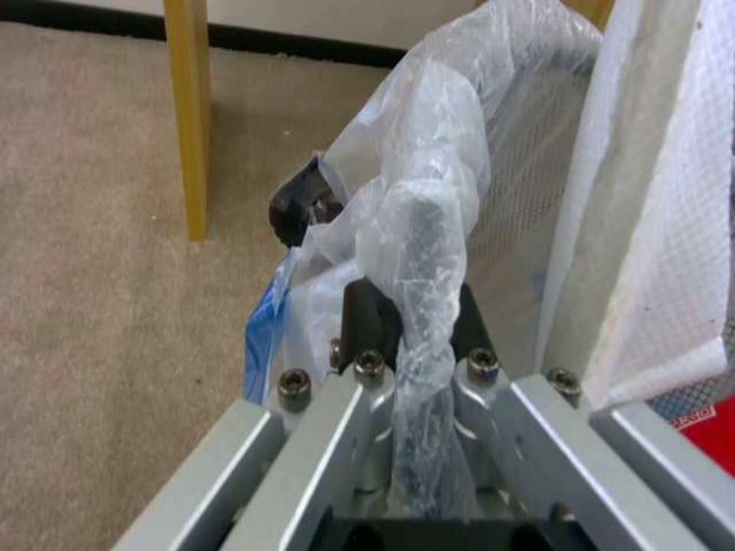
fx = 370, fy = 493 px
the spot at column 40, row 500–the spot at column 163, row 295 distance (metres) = 0.226
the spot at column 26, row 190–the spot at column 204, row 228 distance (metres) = 0.296
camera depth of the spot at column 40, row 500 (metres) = 0.364
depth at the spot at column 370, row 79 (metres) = 1.144
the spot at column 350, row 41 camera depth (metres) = 1.158
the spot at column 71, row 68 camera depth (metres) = 0.857
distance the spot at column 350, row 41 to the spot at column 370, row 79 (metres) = 0.114
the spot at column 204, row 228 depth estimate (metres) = 0.611
